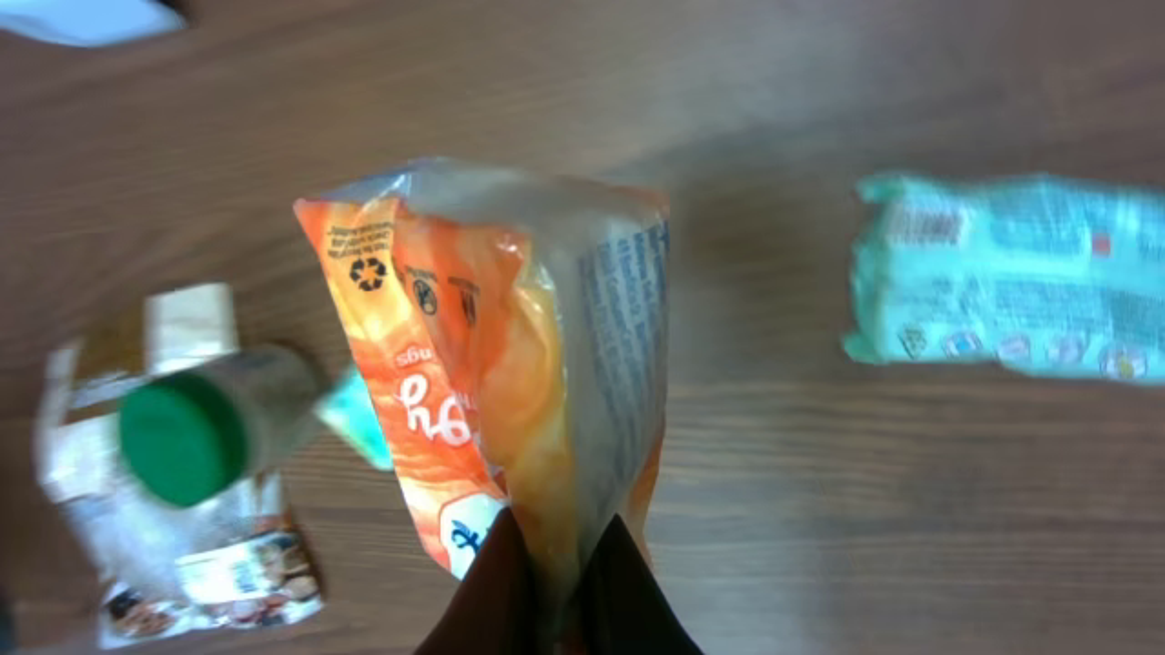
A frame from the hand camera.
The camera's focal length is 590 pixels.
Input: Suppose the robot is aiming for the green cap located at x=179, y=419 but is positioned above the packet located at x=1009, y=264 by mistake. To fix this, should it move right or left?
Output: Left
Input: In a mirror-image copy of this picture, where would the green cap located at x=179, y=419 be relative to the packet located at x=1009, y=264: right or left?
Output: Right
